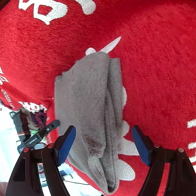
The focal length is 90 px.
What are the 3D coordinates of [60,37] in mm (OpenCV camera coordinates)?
(-81, -128, 155)

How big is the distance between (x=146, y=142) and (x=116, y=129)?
0.063 metres

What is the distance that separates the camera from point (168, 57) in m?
0.086

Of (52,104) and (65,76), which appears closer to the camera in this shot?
(65,76)

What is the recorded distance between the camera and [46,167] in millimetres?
47

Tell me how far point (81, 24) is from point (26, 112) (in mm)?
1027

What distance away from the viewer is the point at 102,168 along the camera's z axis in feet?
0.392

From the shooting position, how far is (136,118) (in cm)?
12.2

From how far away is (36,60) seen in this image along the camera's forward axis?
7.78 inches

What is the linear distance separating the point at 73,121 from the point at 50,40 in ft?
0.597

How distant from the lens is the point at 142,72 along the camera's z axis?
4.61 inches

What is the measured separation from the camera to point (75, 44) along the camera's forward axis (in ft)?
0.621

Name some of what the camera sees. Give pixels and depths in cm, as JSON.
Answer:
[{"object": "red cloth", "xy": [166, 68], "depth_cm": 9.0}]

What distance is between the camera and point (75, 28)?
0.143 m

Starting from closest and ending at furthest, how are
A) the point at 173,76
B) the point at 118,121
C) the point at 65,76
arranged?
the point at 173,76 < the point at 118,121 < the point at 65,76

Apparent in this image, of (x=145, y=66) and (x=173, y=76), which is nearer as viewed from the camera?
(x=173, y=76)

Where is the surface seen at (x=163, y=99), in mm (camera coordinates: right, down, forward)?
(79, 0, 94)

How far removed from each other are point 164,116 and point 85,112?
0.113 m
